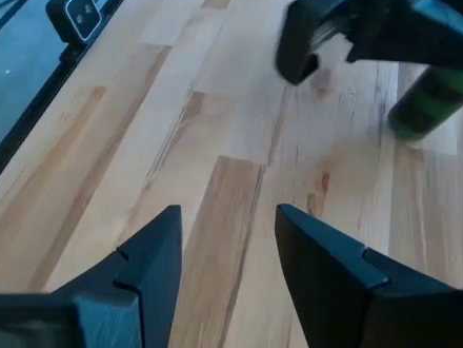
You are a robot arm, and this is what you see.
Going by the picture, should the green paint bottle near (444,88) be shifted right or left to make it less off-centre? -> Left
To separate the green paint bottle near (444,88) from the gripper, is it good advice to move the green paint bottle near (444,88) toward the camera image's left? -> No
